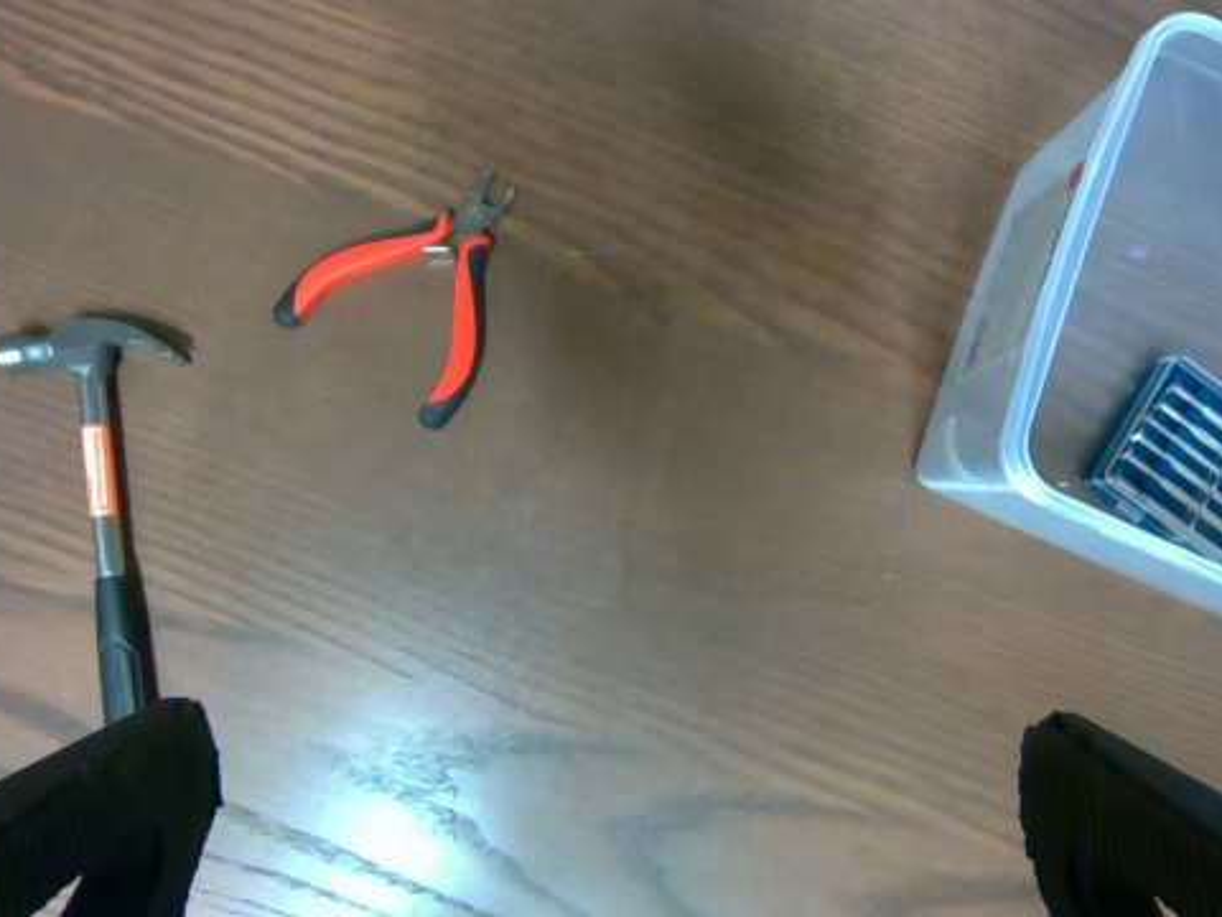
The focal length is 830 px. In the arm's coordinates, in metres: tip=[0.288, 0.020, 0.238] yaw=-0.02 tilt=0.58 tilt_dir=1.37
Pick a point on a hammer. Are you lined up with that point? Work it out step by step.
Hammer: pixel (82, 345)
Going straight down, the gripper lands at: (546, 612)
Gap right in the picture ≈ -0.185 m
Gap up in the picture ≈ 0.104 m
Picture right, in the arm's axes = (cos(yaw), sin(yaw)) = (cos(-0.02), sin(-0.02)) = (1.000, -0.020)
Picture up, in the arm's axes = (-sin(yaw), cos(yaw)) = (0.020, 1.000)
Move = gap right × picture right + gap up × picture up = -0.185 × (1.000, -0.020) + 0.104 × (0.020, 1.000) = (-0.183, 0.108) m
New position = tip + move = (0.288, 0.020) + (-0.183, 0.108) = (0.105, 0.128) m
Distance to move = √((-0.183)² + 0.108²) = 0.212 m
Lined up (within 0.02 m)? 0.212 ≥ 0.02, so no
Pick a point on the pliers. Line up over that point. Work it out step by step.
Pliers: pixel (459, 230)
Going straight down, the gripper lands at: (546, 612)
Gap right in the picture ≈ -0.039 m
Gap up in the picture ≈ 0.159 m
Picture right, in the arm's axes = (cos(yaw), sin(yaw)) = (cos(-0.02), sin(-0.02)) = (1.000, -0.020)
Picture up, in the arm's axes = (-sin(yaw), cos(yaw)) = (0.020, 1.000)
Move = gap right × picture right + gap up × picture up = -0.039 × (1.000, -0.020) + 0.159 × (0.020, 1.000) = (-0.036, 0.160) m
New position = tip + move = (0.288, 0.020) + (-0.036, 0.160) = (0.252, 0.180) m
Distance to move = √((-0.036)² + 0.160²) = 0.164 m
Lined up to begin with (within 0.02 m)? 0.164 ≥ 0.02, so no
